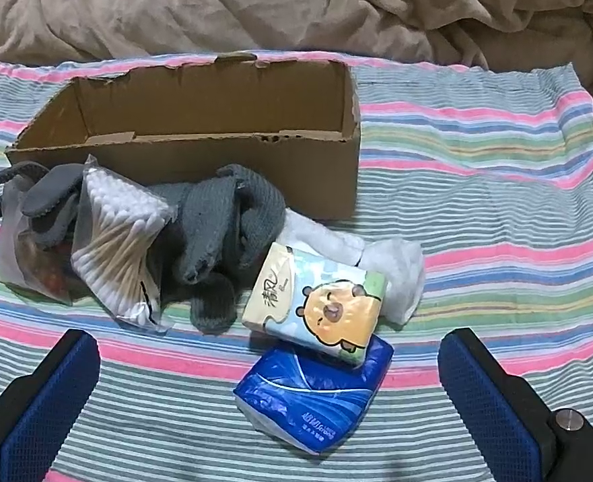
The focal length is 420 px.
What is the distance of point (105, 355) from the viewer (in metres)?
0.22

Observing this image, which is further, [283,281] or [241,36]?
[241,36]

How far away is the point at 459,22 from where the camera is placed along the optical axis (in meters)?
0.42

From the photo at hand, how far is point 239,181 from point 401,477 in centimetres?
18.7

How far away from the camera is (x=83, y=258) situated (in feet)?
0.73

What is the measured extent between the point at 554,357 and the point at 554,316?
3.2 centimetres

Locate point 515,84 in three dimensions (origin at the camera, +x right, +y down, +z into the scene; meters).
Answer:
(0.248, -0.169, 0.393)

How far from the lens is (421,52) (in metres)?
0.44

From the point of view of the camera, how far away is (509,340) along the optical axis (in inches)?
9.35

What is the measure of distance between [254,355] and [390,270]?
91 mm

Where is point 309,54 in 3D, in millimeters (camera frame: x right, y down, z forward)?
(16, -199, 414)

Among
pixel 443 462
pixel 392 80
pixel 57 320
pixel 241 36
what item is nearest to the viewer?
pixel 443 462

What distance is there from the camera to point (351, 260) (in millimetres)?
239

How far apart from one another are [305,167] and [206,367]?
130 mm

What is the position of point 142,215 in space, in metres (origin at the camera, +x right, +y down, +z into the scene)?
(-0.079, -0.012, 0.203)

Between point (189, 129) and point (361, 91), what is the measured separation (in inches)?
6.89

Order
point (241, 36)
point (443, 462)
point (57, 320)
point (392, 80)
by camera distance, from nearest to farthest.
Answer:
point (443, 462), point (57, 320), point (392, 80), point (241, 36)

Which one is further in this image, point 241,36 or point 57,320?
point 241,36

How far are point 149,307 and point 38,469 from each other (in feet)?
0.53

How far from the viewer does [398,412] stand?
21.1cm

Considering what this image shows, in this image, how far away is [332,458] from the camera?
0.648 feet

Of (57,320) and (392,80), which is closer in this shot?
(57,320)

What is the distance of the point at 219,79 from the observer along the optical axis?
0.33 m
